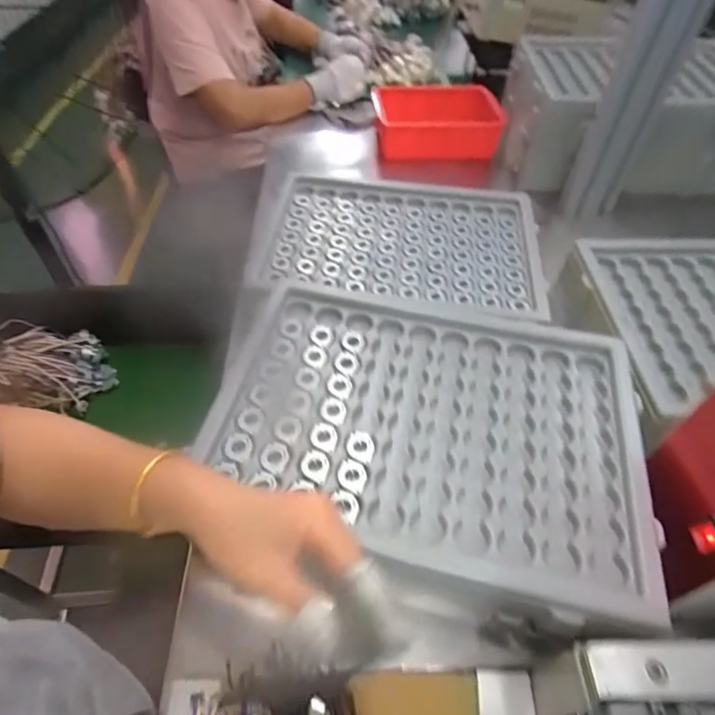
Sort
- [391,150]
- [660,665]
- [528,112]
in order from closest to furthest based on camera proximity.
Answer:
[660,665] → [528,112] → [391,150]

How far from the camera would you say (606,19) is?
1.17m

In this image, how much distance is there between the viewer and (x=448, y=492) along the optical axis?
0.42 meters

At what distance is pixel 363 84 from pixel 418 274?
712 mm

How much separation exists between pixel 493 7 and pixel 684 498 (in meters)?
1.26

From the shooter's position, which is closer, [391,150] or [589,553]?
[589,553]

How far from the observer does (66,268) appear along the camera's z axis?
115.0 cm

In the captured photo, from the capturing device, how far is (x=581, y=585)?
0.36 meters

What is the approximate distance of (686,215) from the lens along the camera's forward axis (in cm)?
94.4

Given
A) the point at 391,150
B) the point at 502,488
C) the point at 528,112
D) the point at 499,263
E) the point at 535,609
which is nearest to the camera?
the point at 535,609

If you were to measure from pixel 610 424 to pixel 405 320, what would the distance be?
9.14 inches

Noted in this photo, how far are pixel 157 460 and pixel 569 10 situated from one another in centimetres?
137.3

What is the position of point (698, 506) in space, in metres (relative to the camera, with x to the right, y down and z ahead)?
(0.266, 0.117, 0.374)

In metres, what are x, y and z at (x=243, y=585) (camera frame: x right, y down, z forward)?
(-0.059, 0.117, 0.246)

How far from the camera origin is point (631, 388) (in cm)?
48.4

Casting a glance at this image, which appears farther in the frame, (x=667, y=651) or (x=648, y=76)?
(x=648, y=76)

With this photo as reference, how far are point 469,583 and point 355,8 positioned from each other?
6.542ft

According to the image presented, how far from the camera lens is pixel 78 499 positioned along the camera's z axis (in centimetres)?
32.3

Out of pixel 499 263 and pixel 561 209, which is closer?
pixel 499 263

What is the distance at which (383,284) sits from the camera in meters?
0.65

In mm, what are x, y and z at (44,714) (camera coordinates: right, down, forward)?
(-134, 153, 205)

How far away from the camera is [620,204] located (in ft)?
3.01

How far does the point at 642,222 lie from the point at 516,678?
2.906 ft
